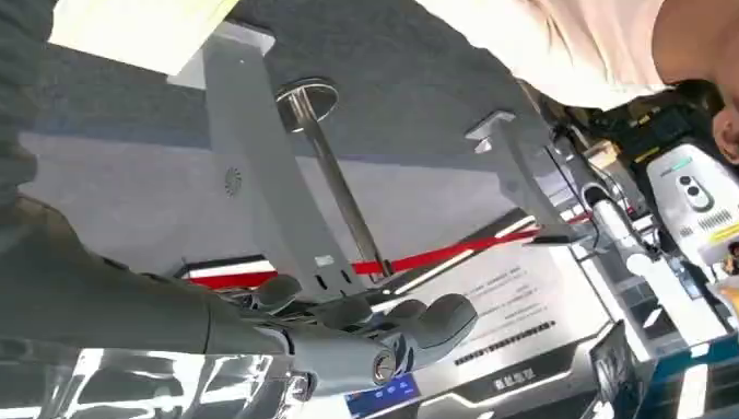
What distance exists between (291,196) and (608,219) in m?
1.085

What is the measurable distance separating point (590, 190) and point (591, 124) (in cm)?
26.6

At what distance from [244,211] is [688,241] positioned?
4.334 ft

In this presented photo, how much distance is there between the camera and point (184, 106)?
6.028 feet

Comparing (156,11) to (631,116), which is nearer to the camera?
(156,11)

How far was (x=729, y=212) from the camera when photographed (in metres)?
1.343

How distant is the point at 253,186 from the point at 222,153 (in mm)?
188

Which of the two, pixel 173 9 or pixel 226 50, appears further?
pixel 226 50

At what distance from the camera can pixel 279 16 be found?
158.0 centimetres

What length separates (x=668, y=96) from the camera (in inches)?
60.70

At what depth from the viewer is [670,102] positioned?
154.9 cm

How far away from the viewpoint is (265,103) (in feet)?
4.986

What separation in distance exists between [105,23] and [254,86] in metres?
1.067

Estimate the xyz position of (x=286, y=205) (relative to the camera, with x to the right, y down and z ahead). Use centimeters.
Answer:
(-24.0, -1.3, 136.2)

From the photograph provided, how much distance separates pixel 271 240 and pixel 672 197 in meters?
1.198

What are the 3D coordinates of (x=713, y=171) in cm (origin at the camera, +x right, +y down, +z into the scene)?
(98.1, -11.0, 136.4)

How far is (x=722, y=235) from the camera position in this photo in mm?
1372

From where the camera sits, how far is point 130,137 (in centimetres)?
187.5

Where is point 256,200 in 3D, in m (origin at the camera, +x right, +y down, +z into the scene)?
(-0.327, -0.026, 1.352)

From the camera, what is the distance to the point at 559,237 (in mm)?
2930
